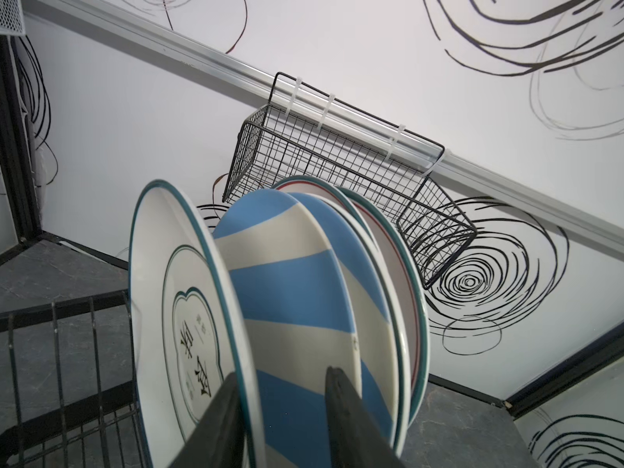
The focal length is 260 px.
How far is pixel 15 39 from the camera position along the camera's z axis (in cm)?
37.2

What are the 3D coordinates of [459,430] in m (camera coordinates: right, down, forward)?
(0.298, 0.376, 0.573)

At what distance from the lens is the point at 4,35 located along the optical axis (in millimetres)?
343

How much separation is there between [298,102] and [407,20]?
0.167m

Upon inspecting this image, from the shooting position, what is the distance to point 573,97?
0.397 meters

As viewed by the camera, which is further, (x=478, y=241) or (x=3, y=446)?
(x=478, y=241)

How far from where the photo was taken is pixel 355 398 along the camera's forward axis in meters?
0.078

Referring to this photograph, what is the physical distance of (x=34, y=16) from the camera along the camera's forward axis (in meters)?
0.357

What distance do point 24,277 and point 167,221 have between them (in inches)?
20.53

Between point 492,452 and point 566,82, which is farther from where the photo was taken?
point 492,452

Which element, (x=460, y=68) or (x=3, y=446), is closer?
(x=3, y=446)

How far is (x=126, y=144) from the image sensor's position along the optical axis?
446mm

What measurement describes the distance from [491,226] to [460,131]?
182mm

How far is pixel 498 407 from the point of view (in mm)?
688

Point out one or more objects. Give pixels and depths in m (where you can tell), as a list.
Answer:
- white plate [170, 309]: 0.158 m
- blue-striped plate [284, 291]

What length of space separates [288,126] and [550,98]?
36.5 cm

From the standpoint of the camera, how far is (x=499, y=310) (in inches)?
23.31

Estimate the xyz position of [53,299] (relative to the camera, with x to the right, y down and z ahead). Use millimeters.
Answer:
(-451, 107, 410)
